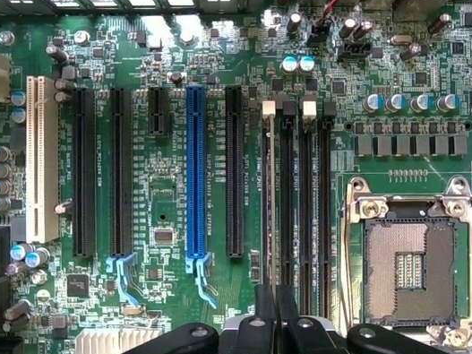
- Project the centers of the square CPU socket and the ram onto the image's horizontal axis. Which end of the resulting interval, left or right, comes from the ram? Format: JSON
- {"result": "left"}
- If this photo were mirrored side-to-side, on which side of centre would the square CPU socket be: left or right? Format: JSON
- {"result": "left"}
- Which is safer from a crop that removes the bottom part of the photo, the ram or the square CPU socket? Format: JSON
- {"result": "the ram"}
